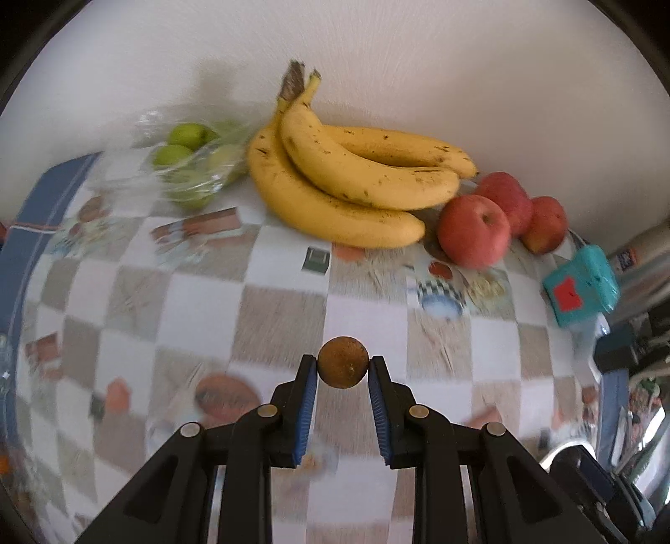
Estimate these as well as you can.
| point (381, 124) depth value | 244 mm |
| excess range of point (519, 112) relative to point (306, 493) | 42 mm |
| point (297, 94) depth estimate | 165 mm |
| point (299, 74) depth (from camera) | 148 mm |
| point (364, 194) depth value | 182 mm |
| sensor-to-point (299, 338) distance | 186 mm |
